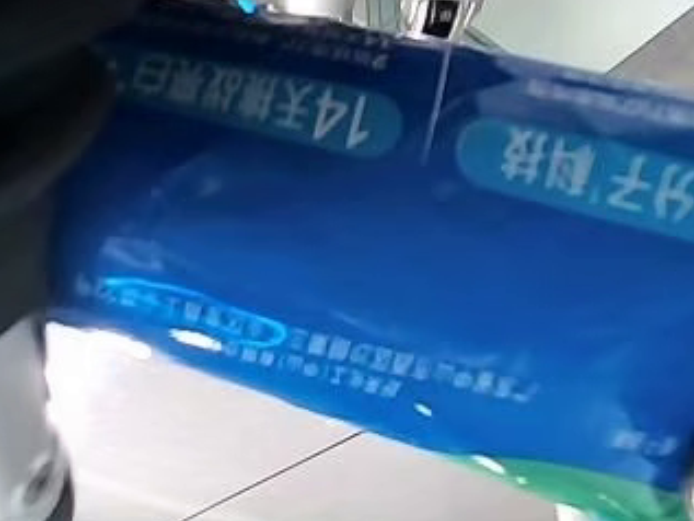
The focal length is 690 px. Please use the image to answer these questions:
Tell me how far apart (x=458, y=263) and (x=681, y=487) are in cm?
3.7

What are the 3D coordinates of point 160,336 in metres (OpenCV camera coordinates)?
(-0.026, 0.011, 0.094)

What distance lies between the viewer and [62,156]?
0.067 meters

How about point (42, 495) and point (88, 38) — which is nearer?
point (88, 38)

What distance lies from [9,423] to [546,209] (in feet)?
0.234

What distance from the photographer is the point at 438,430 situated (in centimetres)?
9.6

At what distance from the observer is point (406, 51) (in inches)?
3.54

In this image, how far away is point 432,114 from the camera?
0.087 m

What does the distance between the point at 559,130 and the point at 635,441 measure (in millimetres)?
38

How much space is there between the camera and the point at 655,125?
0.086 m

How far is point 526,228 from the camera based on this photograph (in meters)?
0.085

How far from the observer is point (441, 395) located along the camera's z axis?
0.086m

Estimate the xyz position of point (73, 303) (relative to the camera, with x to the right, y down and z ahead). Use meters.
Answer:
(-0.037, 0.006, 0.089)

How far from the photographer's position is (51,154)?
0.215 ft

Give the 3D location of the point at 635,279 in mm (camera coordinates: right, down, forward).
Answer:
(32, 2, 83)

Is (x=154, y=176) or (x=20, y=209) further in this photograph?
(x=154, y=176)

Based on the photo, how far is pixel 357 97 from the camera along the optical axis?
89 mm

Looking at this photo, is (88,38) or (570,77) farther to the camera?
(570,77)

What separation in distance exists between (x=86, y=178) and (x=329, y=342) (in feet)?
0.132
